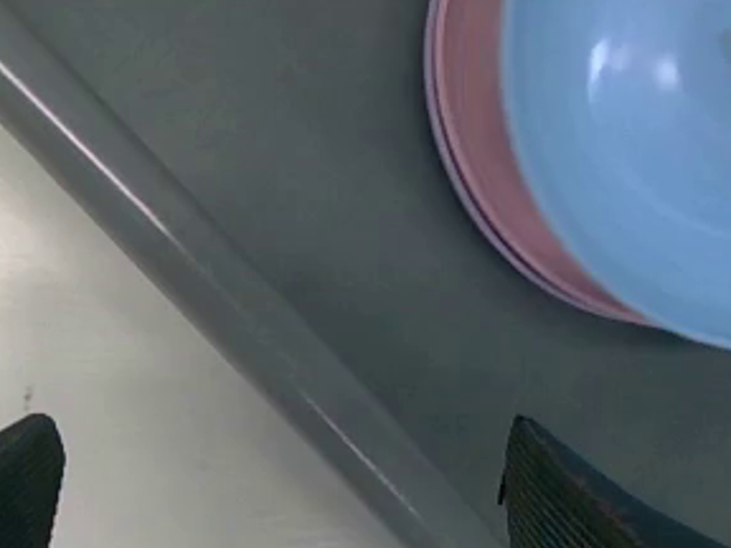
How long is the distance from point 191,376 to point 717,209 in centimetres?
19.3

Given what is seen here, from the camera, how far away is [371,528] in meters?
0.392

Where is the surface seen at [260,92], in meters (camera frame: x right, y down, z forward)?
(-0.041, -0.069, 0.385)

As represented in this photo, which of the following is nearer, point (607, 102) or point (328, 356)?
point (328, 356)

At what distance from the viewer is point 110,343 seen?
1.185 ft

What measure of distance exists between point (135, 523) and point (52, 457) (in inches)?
9.25

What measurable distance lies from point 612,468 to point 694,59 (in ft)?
0.606

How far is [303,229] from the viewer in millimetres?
387

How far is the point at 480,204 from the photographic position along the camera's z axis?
0.384 m

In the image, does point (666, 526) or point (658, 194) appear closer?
point (666, 526)

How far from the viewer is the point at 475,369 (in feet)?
1.338

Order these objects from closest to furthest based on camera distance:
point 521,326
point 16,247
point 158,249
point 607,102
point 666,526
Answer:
point 666,526
point 158,249
point 607,102
point 16,247
point 521,326

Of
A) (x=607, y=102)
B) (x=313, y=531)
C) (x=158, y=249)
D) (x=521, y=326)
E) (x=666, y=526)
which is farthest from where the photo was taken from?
(x=521, y=326)

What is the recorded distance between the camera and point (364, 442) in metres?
0.243

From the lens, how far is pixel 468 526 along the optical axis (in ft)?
0.829

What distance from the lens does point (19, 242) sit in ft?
1.157

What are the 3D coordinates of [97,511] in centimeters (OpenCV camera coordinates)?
(-9.8, 8.7, 35.6)

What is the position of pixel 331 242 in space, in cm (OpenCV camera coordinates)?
(-1.4, -1.2, 39.0)

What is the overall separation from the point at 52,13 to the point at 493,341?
21.2cm

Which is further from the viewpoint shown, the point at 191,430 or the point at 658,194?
the point at 191,430

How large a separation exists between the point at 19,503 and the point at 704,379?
0.376m

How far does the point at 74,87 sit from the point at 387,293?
191 millimetres

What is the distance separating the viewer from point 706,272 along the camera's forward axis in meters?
0.331
